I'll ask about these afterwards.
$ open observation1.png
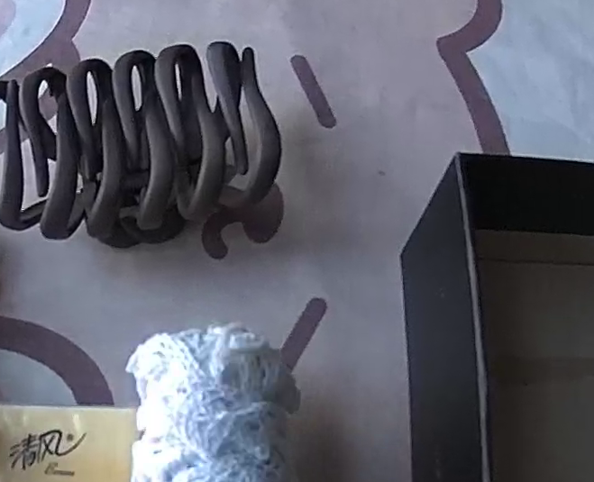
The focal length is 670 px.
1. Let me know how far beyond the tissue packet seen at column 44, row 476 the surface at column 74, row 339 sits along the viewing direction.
42 mm.
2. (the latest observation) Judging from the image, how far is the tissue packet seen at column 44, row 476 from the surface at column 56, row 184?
84 mm.
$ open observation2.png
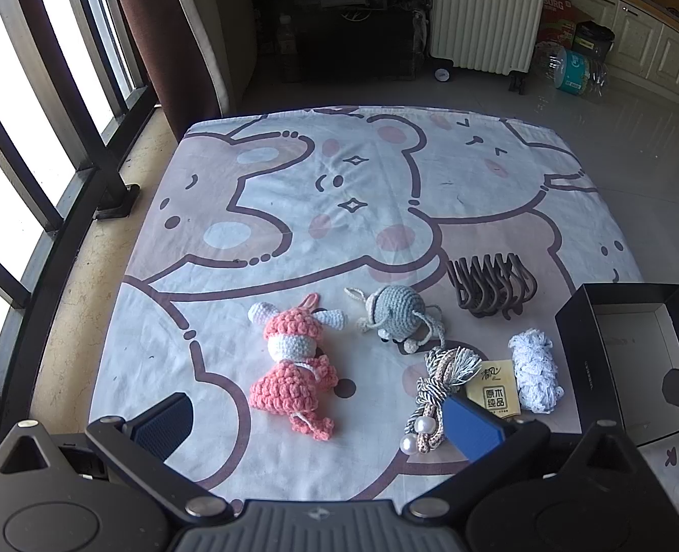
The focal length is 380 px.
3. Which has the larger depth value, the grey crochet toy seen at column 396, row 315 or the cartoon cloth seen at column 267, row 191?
The cartoon cloth.
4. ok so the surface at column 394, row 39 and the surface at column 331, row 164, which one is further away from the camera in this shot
The surface at column 394, row 39.
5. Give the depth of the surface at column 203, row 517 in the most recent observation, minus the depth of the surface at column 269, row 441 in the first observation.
-69 mm.
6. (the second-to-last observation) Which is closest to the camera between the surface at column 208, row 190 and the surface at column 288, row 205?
The surface at column 208, row 190.
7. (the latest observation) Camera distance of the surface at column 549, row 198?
466 mm.
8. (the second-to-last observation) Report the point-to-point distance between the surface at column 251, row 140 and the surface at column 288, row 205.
41 mm.
